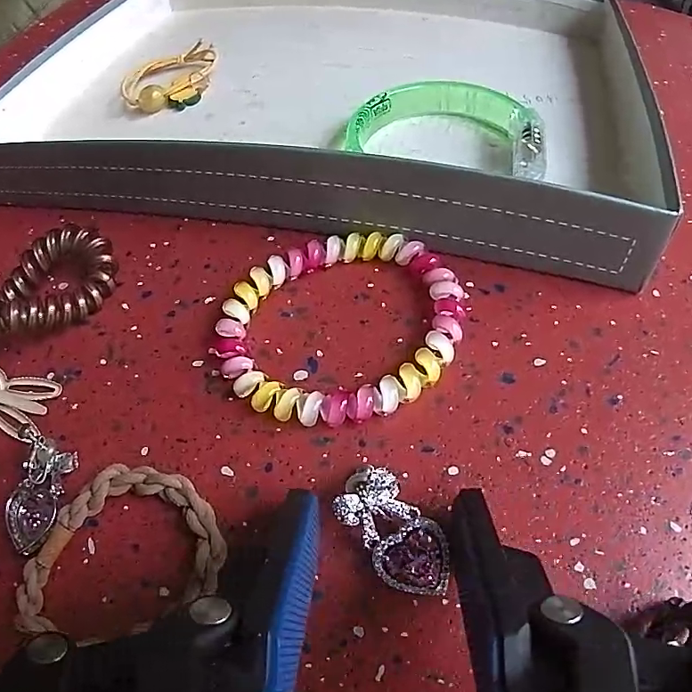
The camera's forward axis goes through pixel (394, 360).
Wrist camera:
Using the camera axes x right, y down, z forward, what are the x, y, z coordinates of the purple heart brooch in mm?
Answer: (5, 41, 122)
